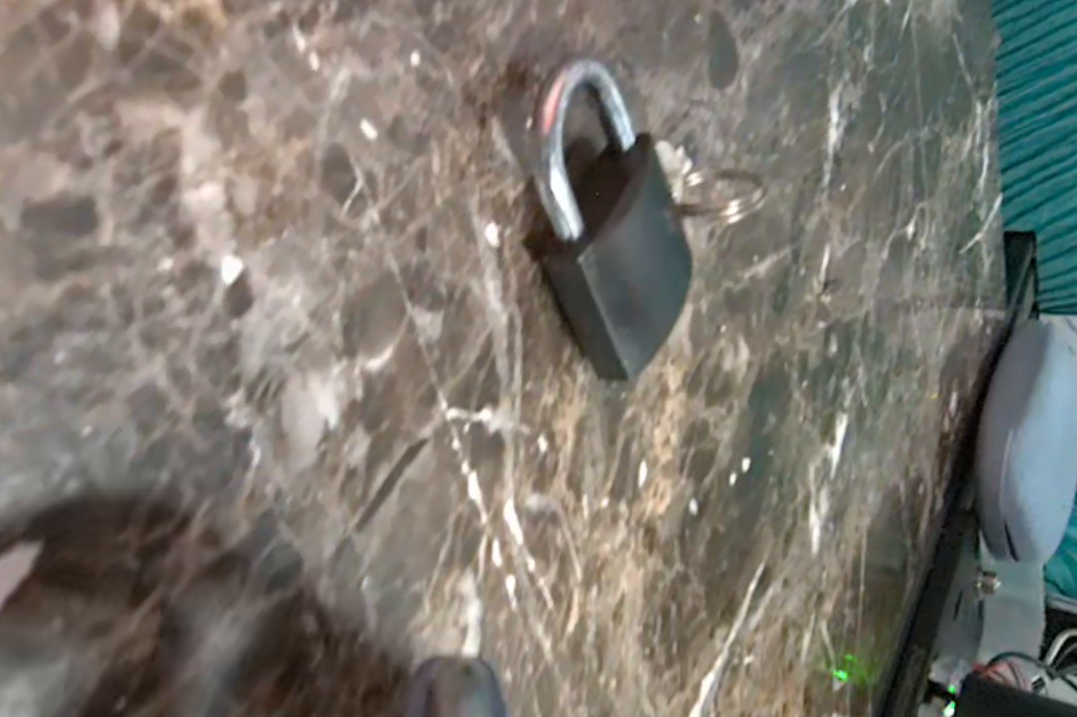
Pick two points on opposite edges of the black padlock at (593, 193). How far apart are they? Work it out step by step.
Real size ≈ 5.0 cm
Opposite edges: (554, 76), (649, 361)
Size in the image = √((649 − 554)² + (361 − 76)²) = 300 px
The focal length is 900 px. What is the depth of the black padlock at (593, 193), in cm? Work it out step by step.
Distance from the camera = focal length × real size / size in the image = 900 × 5.0 / 300 = 15.0 cm
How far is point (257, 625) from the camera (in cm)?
11.0
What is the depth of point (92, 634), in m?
0.09
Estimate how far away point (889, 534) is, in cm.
33.1
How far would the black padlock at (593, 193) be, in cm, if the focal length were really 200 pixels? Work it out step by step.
Distance from the camera = focal length × real size / size in the image = 200 × 5.0 / 300 = 3.3 cm
